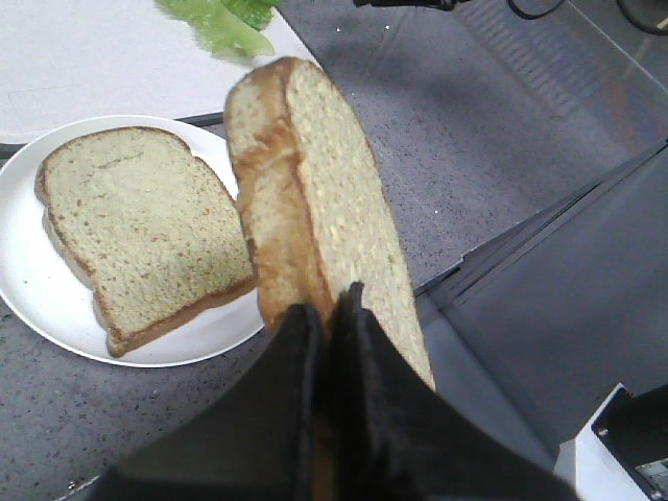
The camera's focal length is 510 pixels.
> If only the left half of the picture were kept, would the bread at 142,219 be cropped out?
no
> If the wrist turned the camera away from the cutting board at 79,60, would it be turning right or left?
right
